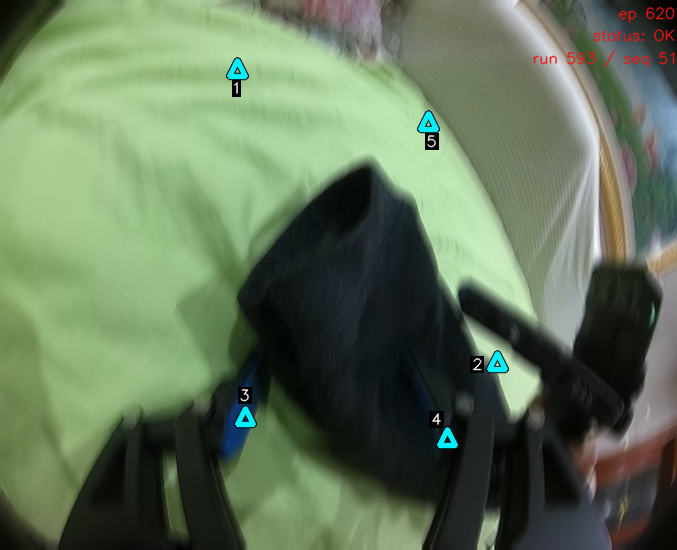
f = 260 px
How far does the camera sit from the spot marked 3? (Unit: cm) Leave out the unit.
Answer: 8.0
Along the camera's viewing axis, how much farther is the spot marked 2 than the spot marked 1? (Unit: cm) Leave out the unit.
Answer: 16.4
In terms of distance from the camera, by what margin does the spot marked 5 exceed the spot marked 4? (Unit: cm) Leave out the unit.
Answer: 34.6
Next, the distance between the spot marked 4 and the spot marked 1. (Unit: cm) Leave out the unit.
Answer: 28.0
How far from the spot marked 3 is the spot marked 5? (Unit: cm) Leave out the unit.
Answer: 53.3
